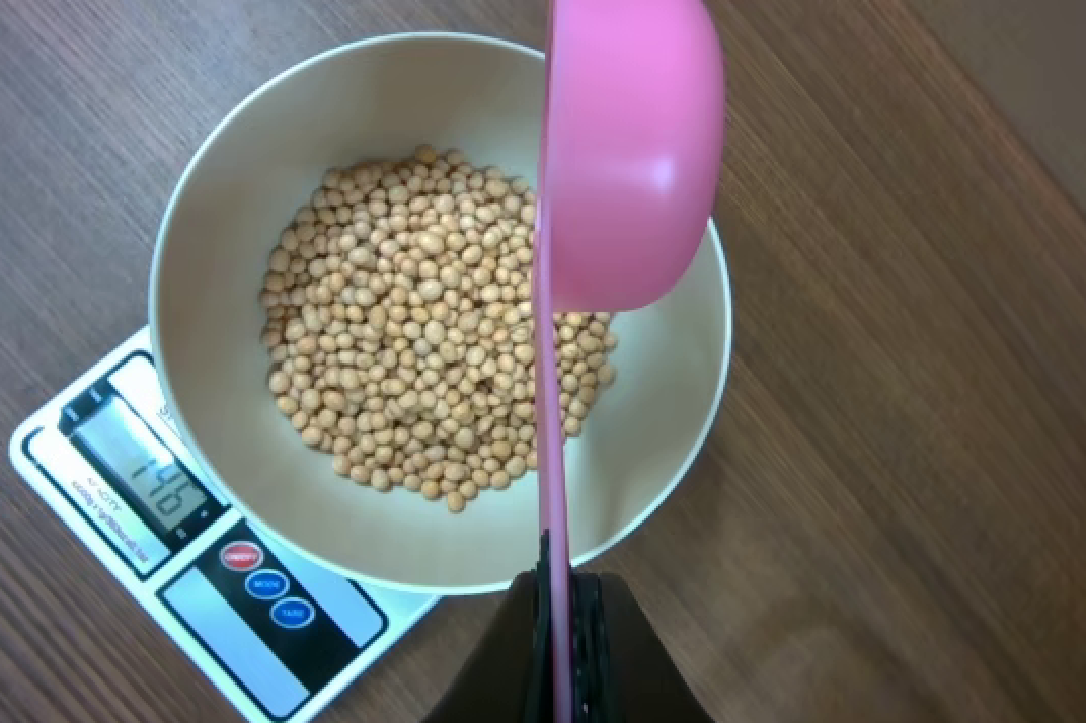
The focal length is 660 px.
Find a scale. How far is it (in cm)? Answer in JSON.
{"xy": [282, 628], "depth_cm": 24.3}
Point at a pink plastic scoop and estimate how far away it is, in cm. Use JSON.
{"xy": [629, 171], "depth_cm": 10.2}
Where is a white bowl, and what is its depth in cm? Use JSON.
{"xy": [396, 92], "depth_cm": 21.7}
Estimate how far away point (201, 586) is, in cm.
24.1
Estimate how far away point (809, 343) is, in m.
0.330
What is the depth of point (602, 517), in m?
0.205
